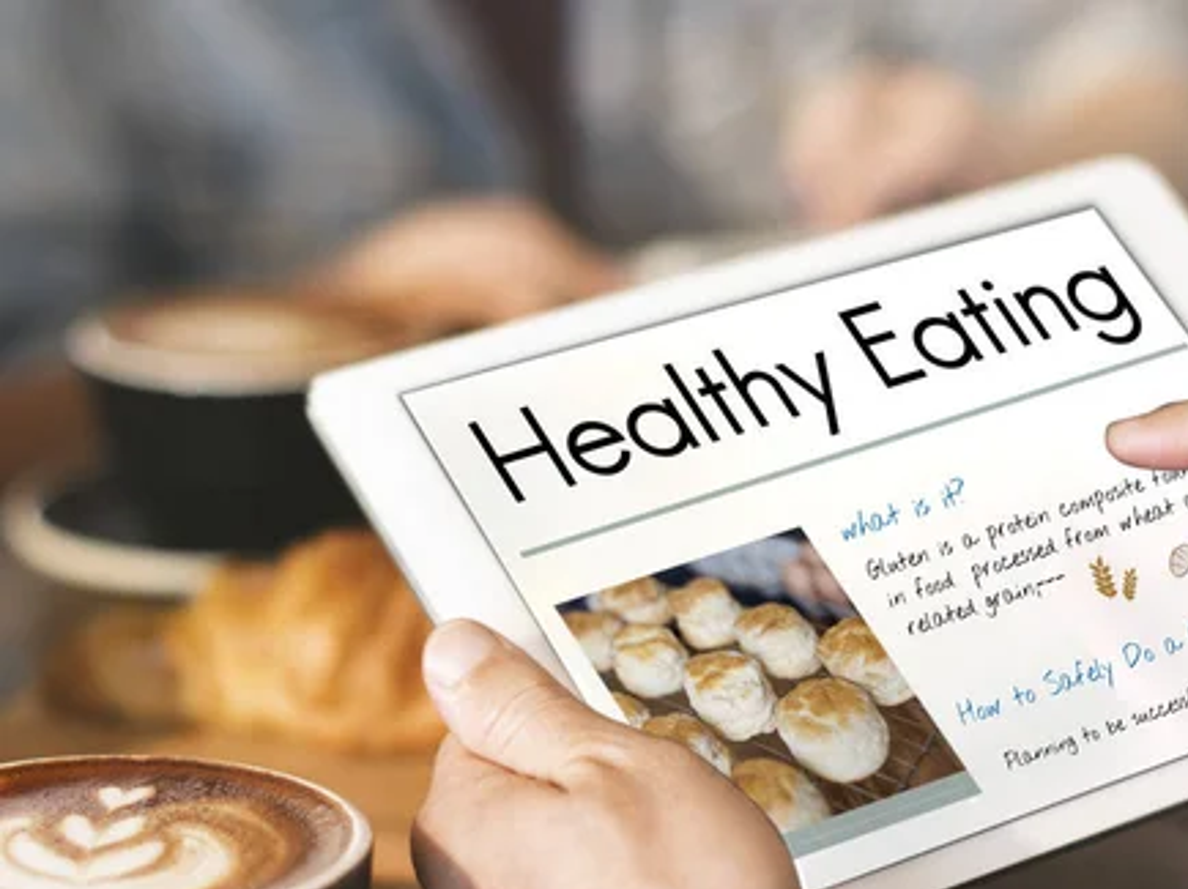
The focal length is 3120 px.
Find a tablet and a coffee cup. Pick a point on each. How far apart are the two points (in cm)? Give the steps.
Tablet: pixel (910, 532), depth ~ 74.7 cm
Coffee cup: pixel (223, 411), depth ~ 99.2 cm
Difference in the image plane ~ 21.6 cm
Depth difference = 99.2 - 74.7 = 24.5 cm
Total distance = sqrt(difference in the image plane**2 + depth difference**2) = sqrt(21.6**2 + 24.5**2) = 32.7 cm
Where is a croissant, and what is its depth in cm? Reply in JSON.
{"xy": [266, 655], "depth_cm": 91.9}
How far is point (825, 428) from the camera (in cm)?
75.6
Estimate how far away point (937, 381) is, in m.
0.772
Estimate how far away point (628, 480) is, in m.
0.738
